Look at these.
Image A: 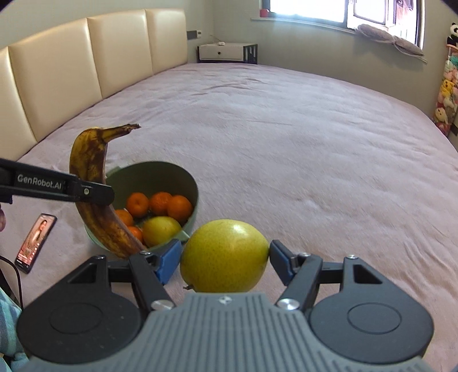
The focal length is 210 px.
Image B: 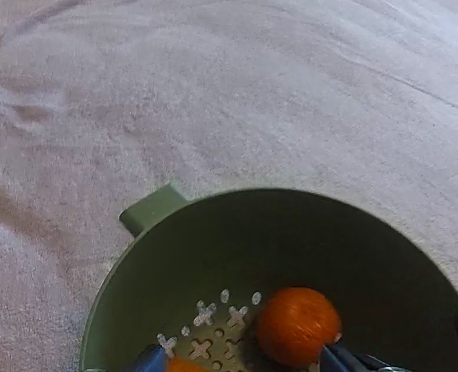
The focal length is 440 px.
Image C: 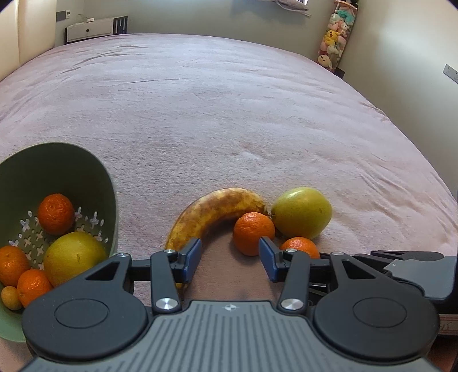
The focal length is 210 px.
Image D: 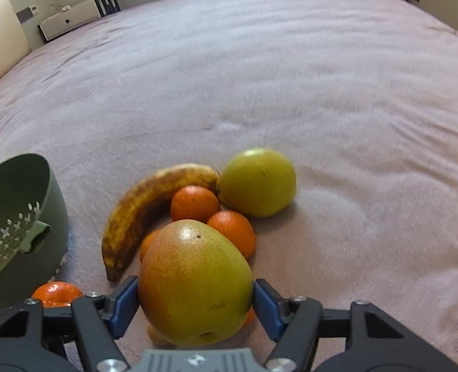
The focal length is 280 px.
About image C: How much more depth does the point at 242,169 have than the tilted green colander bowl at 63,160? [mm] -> Along the optical axis, the point at 242,169 is offset behind the tilted green colander bowl at 63,160 by 127 millimeters.
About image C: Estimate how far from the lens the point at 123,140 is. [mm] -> Seen from the camera, the point at 123,140 lies at a depth of 295 millimeters.
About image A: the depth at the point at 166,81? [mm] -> The distance from the camera to the point at 166,81 is 1110 millimeters.
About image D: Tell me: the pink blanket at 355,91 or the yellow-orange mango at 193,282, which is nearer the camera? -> The pink blanket at 355,91 and the yellow-orange mango at 193,282 differ in depth, and the closer of them is the yellow-orange mango.
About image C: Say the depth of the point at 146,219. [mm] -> Relative to the camera, the point at 146,219 sits at a depth of 218 millimeters.
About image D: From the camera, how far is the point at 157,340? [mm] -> The point at 157,340 has a depth from the camera of 184 millimeters.
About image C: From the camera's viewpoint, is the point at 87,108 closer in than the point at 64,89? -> yes
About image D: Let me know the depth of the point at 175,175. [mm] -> By my estimate, the point at 175,175 is 274 millimeters from the camera.
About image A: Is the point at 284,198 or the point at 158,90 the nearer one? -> The point at 284,198 and the point at 158,90 differ in depth, and the closer of them is the point at 284,198.
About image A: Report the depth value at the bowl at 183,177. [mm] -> The estimated depth of the bowl at 183,177 from the camera is 356 millimeters.
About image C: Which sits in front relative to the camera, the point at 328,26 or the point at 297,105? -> Of the point at 328,26 and the point at 297,105, the camera is closer to the point at 297,105.
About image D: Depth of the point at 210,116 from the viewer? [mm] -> The depth of the point at 210,116 is 382 millimeters.
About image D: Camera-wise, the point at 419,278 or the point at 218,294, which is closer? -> Weighing the point at 419,278 against the point at 218,294 for camera distance, the nearer is the point at 218,294.
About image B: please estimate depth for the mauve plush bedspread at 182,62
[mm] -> By my estimate, the mauve plush bedspread at 182,62 is 430 millimeters from the camera.
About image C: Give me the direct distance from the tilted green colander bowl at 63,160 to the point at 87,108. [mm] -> The direct distance between the tilted green colander bowl at 63,160 and the point at 87,108 works out to 250 millimeters.
